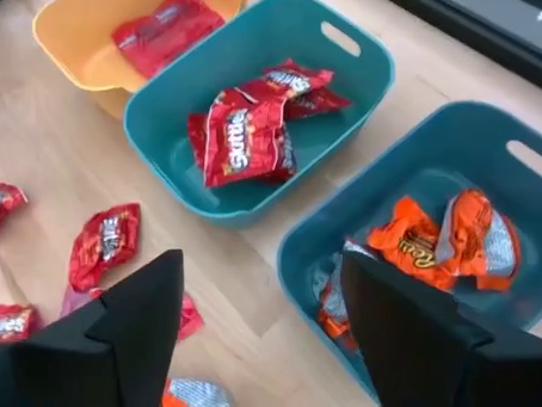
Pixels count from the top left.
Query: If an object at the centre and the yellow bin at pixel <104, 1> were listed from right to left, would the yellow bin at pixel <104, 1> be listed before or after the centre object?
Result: after
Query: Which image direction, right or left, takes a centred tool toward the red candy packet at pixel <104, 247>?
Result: left
